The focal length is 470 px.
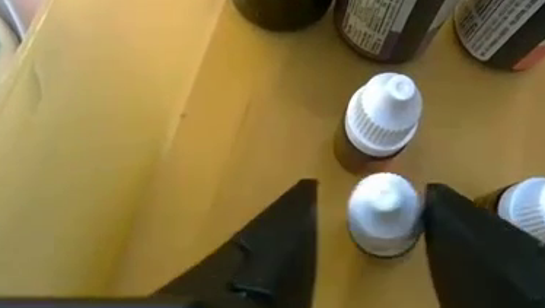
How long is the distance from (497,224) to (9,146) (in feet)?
0.274

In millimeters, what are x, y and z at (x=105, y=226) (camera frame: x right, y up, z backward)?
(-43, -19, -133)

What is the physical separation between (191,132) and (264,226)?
0.231ft

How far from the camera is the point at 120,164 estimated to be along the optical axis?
13.6cm

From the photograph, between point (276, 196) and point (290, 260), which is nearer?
point (290, 260)

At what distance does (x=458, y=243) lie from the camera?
0.082 meters

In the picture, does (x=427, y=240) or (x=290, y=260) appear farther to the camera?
(x=427, y=240)

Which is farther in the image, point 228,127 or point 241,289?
point 228,127

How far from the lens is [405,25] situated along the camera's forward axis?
12.4cm

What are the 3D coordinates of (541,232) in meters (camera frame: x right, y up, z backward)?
(0.061, -0.018, -0.101)

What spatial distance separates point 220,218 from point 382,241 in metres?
0.051

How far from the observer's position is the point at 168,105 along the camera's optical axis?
147mm

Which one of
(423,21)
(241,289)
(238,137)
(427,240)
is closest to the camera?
(241,289)

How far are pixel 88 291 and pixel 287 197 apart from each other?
66 millimetres

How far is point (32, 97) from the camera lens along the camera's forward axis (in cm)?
8.6

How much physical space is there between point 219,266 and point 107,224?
0.244 ft

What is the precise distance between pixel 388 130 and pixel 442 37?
6.7cm

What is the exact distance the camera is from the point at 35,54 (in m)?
0.083

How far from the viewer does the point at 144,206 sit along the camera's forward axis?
0.140m

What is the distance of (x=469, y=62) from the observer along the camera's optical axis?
151 millimetres

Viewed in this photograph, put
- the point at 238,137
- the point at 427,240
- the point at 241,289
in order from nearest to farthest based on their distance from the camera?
1. the point at 241,289
2. the point at 427,240
3. the point at 238,137

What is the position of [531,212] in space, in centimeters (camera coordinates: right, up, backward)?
(5.9, -1.4, -10.1)

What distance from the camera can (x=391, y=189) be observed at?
104mm
